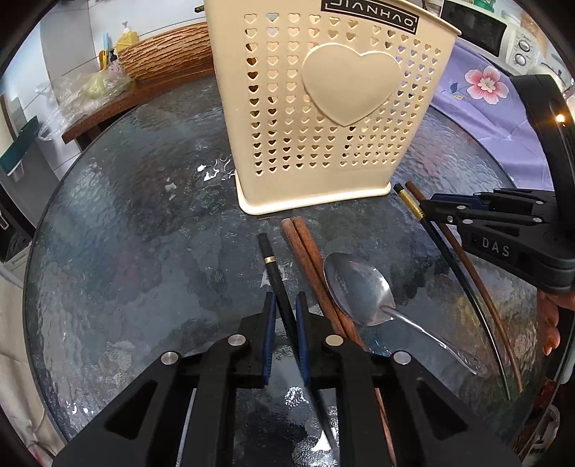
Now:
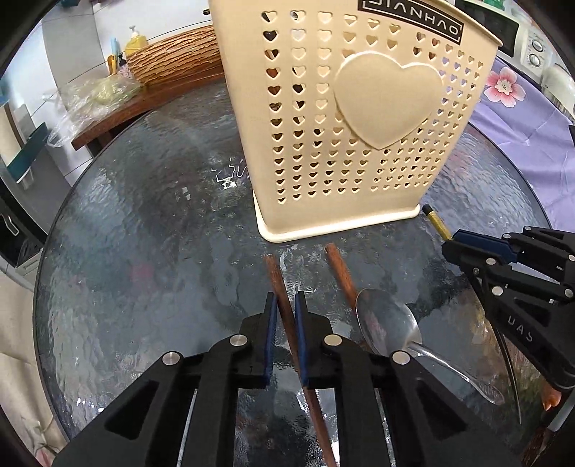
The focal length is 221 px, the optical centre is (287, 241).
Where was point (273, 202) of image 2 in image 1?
[251, 174]
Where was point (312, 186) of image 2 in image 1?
[286, 160]
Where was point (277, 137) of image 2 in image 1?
[254, 114]
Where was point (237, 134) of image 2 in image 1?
[222, 121]
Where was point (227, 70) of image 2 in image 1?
[214, 61]
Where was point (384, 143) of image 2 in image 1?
[349, 120]
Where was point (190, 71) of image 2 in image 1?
[179, 67]
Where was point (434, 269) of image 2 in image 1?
[406, 241]
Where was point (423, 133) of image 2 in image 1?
[386, 113]
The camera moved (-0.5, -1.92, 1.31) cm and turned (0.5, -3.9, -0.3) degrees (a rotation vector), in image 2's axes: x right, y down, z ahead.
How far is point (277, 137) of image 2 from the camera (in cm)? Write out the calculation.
Match in image 1: (254, 114)
Lens distortion: too large to triangulate
Estimated depth ≈ 8.6 cm
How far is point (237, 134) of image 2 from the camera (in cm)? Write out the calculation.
Match in image 1: (222, 121)
Lens distortion: too large to triangulate
Estimated depth ≈ 23.6 cm
